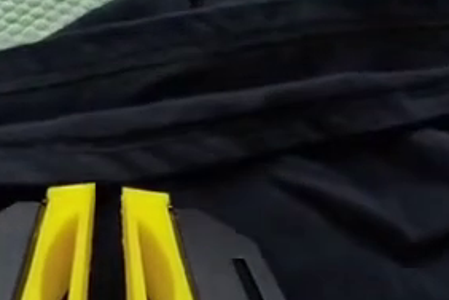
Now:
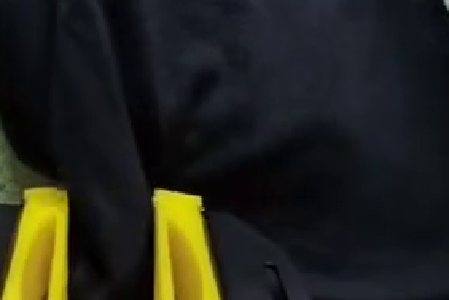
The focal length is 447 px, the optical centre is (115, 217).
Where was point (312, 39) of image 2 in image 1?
out of view
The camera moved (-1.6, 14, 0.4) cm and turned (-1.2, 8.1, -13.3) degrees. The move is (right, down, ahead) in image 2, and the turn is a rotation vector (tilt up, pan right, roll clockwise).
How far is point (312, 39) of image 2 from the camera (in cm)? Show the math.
Match in image 1: out of view, so can't triangulate
Estimated depth ≈ 19.1 cm
